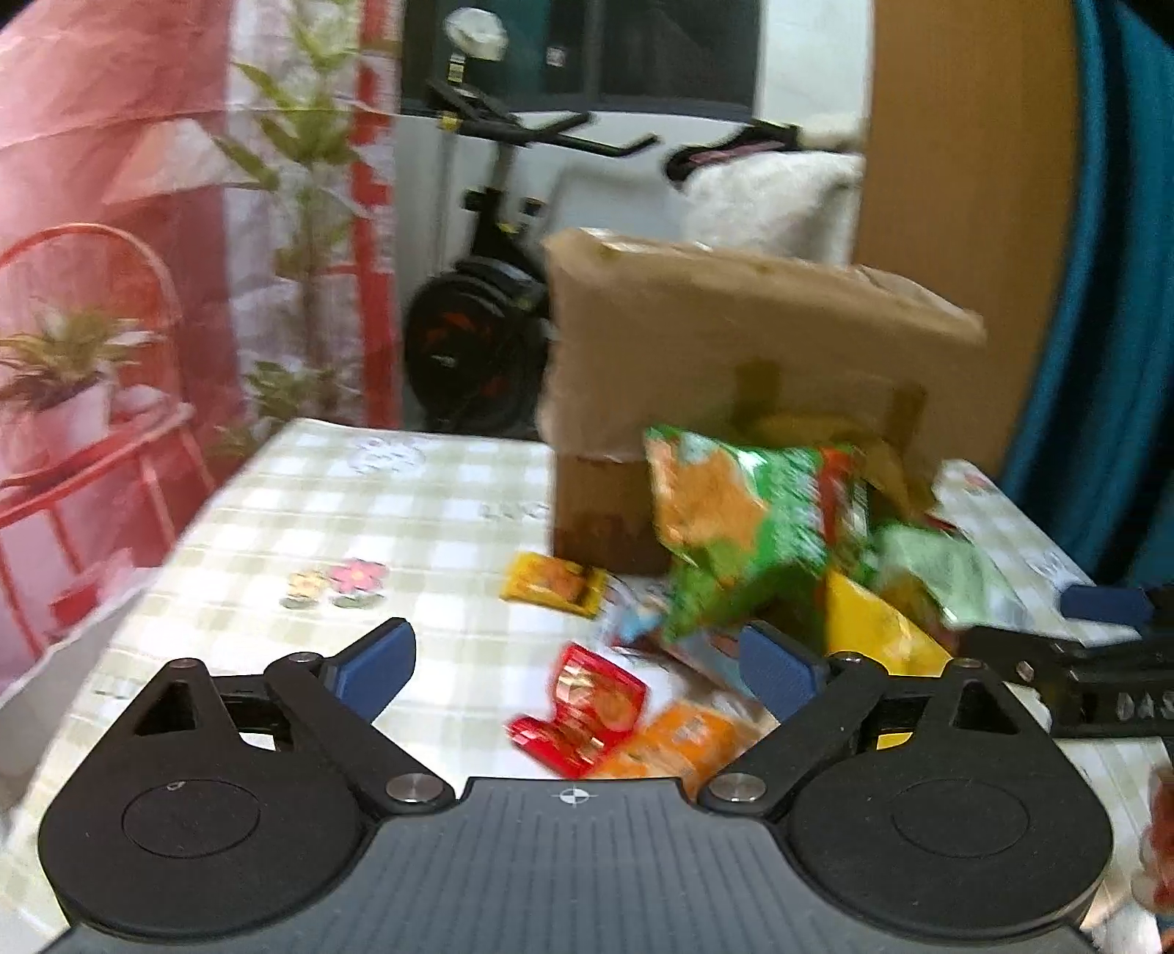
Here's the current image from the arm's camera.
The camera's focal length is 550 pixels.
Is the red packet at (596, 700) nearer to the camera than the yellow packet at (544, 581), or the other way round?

the red packet

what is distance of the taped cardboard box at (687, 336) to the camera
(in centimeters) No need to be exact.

29 centimetres

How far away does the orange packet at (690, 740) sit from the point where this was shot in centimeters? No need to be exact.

23 centimetres

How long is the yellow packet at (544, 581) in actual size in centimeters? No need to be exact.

7 centimetres

